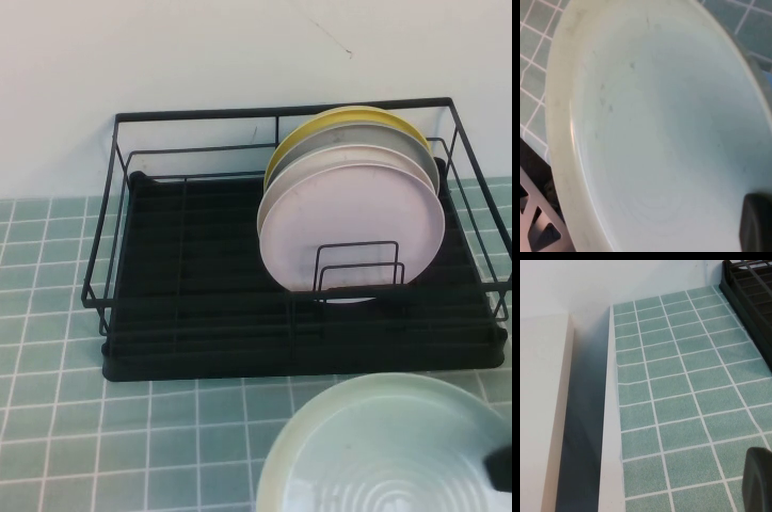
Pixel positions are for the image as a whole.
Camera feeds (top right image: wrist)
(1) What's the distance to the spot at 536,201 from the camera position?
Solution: roughly 56.4 cm
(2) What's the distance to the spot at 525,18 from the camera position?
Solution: roughly 46.3 cm
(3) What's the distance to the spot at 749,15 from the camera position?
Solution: roughly 31.7 cm
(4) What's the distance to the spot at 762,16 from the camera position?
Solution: roughly 31.0 cm
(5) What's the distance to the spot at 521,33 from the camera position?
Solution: roughly 46.2 cm
